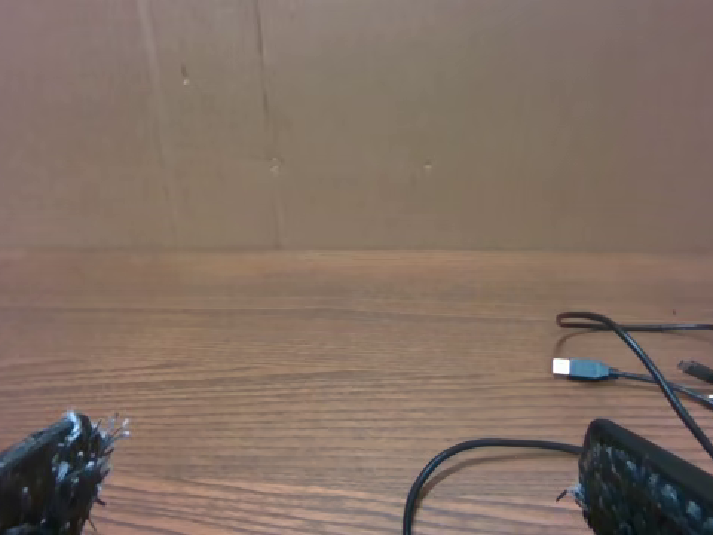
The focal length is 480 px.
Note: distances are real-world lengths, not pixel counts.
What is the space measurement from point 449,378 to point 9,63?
2.112 feet

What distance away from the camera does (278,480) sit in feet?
1.016

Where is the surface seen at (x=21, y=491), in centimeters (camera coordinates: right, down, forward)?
(-4.9, 3.3, 6.9)

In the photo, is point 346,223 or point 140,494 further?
point 346,223

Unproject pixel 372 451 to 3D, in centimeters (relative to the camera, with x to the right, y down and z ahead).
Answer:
(1.1, 12.5, 33.0)

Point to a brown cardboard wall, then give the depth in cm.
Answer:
(352, 121), 57.5 cm

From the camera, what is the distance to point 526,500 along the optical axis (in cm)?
29.1

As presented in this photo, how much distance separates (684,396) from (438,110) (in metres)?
0.373

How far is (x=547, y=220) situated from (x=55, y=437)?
1.973ft

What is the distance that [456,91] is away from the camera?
1.801ft

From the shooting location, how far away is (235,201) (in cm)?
63.2

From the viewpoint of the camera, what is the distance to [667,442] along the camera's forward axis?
32.6 centimetres

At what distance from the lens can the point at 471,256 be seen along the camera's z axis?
1.992 ft

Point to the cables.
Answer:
(707, 373)

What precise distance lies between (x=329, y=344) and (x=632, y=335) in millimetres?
276

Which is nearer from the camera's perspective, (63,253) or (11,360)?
(11,360)

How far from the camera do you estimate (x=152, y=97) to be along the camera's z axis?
0.587 m

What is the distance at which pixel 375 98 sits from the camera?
1.843 ft

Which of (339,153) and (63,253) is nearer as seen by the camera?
(339,153)
